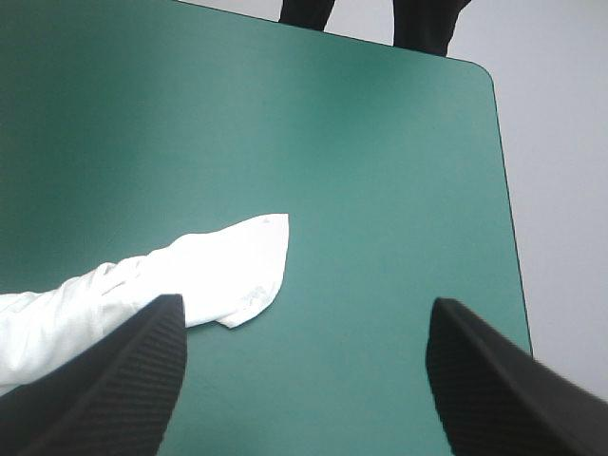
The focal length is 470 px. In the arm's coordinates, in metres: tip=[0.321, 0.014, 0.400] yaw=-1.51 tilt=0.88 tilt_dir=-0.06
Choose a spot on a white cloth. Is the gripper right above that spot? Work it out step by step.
White cloth: at (226, 271)
Where the gripper would land: (242, 423)
Offset right in the picture ≈ -0.027 m
Offset up in the picture ≈ 0.123 m
Picture right, in the arm's axes = (cos(yaw), sin(yaw)) = (cos(-1.51), sin(-1.51)) = (0.061, -0.998)
Picture up, in the arm's axes = (-sin(yaw), cos(yaw)) = (0.998, 0.061)
Move = offset right * picture right + offset up * picture up = -0.027 * (0.061, -0.998) + 0.123 * (0.998, 0.061) = (0.121, 0.034) m
Goal = tip + move = (0.321, 0.014) + (0.121, 0.034) = (0.442, 0.048) m
Distance to move = sqrt(0.121^2 + 0.034^2) = 0.126 m
Lined up (within 0.02 m)? 0.126 >= 0.02, so no
